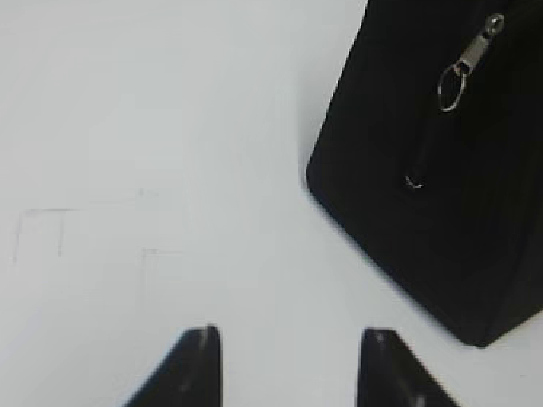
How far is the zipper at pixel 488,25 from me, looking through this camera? 287 mm
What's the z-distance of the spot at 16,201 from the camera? 450 mm
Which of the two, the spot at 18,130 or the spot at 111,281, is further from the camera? the spot at 18,130
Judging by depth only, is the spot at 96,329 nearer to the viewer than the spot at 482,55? no
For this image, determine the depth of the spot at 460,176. 345 mm
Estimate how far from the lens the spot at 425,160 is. 354 mm
